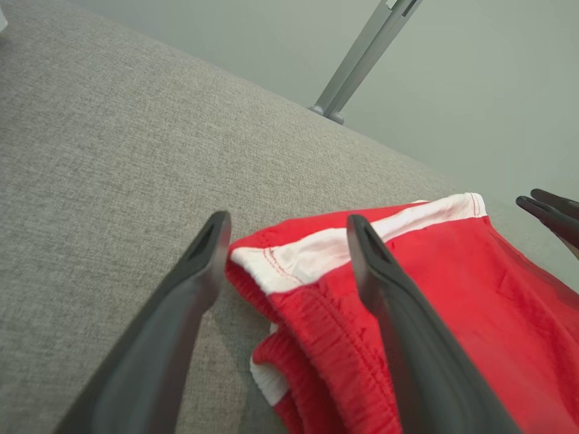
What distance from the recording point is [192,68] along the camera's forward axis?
0.240m

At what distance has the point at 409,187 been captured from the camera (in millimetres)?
296

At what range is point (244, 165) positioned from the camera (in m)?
0.185

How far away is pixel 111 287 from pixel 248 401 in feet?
0.220

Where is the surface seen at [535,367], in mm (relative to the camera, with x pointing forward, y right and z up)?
(179, 150, -92)

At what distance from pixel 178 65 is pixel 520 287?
1.056ft

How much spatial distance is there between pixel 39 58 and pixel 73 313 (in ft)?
0.515

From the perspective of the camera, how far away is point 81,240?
112mm

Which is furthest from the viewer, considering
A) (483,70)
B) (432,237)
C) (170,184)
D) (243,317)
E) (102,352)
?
(483,70)

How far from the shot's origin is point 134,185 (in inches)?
5.42

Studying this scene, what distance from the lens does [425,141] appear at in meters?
0.734

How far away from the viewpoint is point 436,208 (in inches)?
9.85

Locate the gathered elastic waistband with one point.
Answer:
(328, 325)

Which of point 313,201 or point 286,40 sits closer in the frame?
point 313,201

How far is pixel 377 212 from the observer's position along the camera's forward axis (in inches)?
8.61

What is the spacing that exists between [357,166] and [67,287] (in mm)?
230

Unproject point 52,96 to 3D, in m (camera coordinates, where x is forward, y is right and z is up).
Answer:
(0.145, -0.125, 0.064)

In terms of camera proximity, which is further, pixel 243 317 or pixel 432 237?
pixel 432 237
